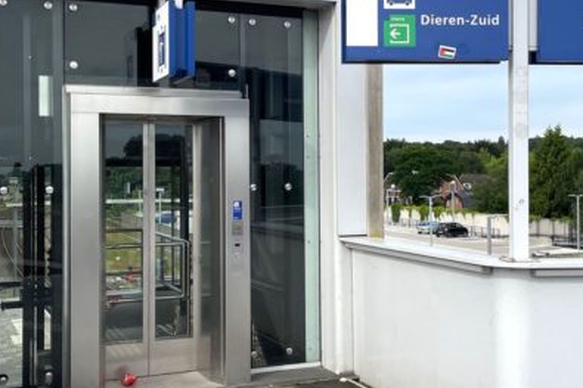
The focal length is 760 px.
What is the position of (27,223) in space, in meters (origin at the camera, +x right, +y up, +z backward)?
(-2.07, -0.23, -5.93)

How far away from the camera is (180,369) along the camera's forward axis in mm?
6649

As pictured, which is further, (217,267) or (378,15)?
(217,267)

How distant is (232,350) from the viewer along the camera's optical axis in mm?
6313

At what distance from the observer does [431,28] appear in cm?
497

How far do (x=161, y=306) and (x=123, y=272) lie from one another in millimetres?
466

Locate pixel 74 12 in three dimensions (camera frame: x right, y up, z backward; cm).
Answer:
(-176, 147, -611)

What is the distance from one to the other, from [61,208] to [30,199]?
245mm

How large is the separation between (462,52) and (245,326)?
292 centimetres

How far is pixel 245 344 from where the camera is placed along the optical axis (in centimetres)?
637

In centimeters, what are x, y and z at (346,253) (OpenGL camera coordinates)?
(49, -52, -674)

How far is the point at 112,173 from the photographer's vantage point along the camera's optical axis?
6355 millimetres

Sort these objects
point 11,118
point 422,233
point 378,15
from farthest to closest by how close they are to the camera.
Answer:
point 422,233
point 11,118
point 378,15

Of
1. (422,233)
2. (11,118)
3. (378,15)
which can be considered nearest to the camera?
(378,15)

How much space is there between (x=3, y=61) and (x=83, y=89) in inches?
26.4

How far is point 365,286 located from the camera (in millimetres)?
6438

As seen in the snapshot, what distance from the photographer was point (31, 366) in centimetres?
596

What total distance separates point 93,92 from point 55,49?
0.54 meters

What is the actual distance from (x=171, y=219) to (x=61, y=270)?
3.51ft

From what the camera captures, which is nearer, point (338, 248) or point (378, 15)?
point (378, 15)

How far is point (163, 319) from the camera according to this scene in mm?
6652

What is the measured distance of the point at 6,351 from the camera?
5879mm
